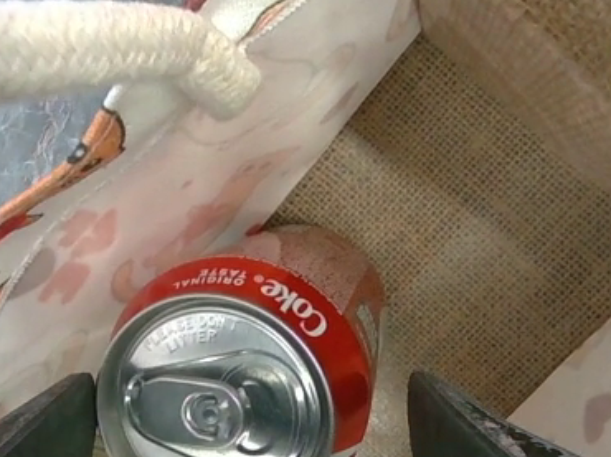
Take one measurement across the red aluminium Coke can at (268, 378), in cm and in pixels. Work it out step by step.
Physical size ~ 6.1 cm
Opposite edges: (104, 357), (372, 392)
Apparent size = sqrt((372 - 104)**2 + (392 - 357)**2) = 270 px
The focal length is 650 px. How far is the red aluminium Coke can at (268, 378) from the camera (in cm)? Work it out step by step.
Distance = focal length * physical size / apparent size = 650 * 6.1 / 270 = 14.7 cm
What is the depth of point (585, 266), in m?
0.22
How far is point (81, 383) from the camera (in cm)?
13.3
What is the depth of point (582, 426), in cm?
19.2
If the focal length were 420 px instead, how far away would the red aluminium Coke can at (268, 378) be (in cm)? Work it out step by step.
Distance = focal length * physical size / apparent size = 420 * 6.1 / 270 = 9.5 cm
